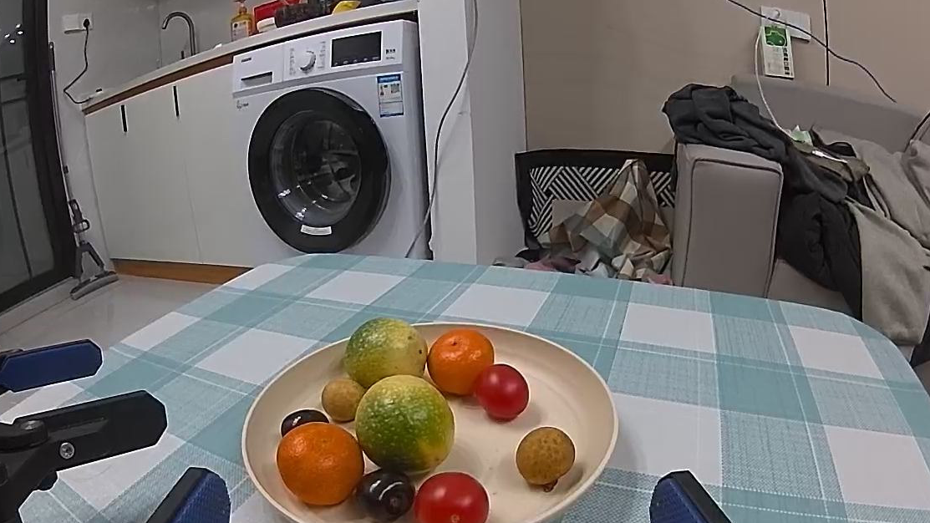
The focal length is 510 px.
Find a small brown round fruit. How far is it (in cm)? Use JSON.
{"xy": [543, 459], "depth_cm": 22.8}
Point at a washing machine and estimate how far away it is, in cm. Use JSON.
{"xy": [367, 147], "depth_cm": 122.8}
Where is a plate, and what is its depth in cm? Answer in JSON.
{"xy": [571, 399], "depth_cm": 29.2}
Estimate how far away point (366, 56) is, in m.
1.15
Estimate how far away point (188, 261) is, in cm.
187.8
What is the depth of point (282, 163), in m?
1.40
